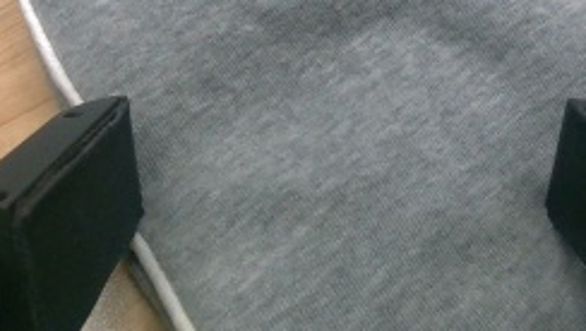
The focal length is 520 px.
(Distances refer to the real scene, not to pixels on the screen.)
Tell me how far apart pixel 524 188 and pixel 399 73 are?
3.3 centimetres

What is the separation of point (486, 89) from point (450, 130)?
0.012 meters

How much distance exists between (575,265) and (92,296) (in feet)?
0.266

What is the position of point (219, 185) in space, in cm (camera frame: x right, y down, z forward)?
(-1.3, 0.4, 9.8)

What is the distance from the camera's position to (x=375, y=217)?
96 mm

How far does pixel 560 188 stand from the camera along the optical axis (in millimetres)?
91

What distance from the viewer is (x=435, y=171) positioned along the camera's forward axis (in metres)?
0.099

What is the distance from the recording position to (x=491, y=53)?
106mm

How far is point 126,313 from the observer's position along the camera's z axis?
0.100 m

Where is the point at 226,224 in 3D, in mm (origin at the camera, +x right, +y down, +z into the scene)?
(-12, 11, 96)

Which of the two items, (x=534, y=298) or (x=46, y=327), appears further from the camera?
(x=534, y=298)

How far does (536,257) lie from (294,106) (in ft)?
0.175

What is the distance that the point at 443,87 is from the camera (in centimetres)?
10.5

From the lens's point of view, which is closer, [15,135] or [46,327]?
[46,327]

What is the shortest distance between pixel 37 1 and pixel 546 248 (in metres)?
0.115

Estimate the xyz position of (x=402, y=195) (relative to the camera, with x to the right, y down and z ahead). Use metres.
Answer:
(0.020, 0.006, 0.097)

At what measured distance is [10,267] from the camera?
6.3 cm

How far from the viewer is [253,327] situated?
0.297 ft

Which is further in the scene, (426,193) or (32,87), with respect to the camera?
(32,87)

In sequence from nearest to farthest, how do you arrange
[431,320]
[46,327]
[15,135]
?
[46,327], [431,320], [15,135]

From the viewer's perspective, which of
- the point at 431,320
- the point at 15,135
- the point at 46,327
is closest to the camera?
the point at 46,327

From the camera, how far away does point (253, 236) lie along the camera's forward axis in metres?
0.095

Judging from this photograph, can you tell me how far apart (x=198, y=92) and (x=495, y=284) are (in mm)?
66
